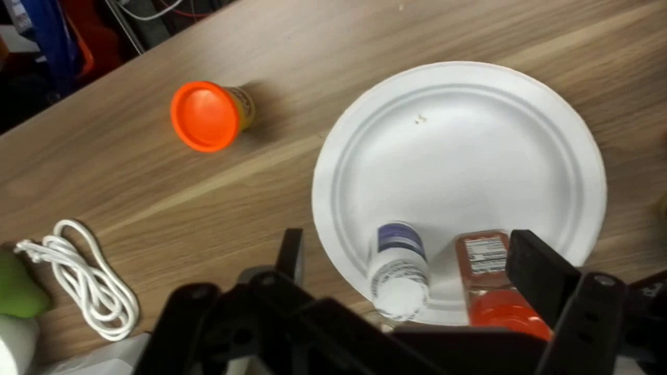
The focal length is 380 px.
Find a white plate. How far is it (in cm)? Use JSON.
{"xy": [459, 154], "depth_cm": 30.4}
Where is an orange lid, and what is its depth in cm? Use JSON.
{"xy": [205, 111], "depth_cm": 27.9}
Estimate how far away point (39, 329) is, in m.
0.467
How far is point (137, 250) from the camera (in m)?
0.400
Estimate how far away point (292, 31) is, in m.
0.299
